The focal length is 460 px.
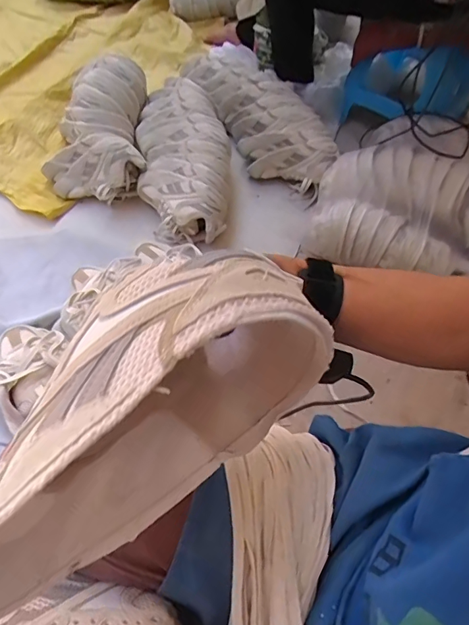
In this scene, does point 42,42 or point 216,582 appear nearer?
point 216,582

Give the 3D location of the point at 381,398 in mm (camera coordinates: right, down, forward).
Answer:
(272, 159, 854)

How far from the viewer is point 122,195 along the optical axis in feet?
3.596

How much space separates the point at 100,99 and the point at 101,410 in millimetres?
1104

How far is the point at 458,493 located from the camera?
0.903ft

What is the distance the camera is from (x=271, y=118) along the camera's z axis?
3.766 feet

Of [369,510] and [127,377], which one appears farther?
[369,510]

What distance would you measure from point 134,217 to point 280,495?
852 mm

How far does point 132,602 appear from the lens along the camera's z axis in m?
0.350

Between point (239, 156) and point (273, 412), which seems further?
point (239, 156)

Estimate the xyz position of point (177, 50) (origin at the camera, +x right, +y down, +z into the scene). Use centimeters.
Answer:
(-18.7, -86.2, 151.1)

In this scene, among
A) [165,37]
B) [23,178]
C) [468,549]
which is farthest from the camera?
[165,37]

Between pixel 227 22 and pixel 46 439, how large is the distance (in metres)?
1.859

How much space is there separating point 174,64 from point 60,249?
0.876 meters

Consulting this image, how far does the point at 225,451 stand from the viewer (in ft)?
0.942

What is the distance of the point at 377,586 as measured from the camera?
285 mm

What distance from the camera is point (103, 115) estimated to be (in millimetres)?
1102

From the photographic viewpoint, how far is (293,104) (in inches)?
46.07

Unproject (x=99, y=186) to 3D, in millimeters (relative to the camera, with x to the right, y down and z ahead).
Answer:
(-302, -283, 1032)

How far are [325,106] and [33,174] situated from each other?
0.827 m

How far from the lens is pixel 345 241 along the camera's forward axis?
3.164 feet

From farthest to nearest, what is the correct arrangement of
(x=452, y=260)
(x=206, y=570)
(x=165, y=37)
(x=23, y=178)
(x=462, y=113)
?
(x=165, y=37)
(x=462, y=113)
(x=23, y=178)
(x=452, y=260)
(x=206, y=570)

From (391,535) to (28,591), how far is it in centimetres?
22.4
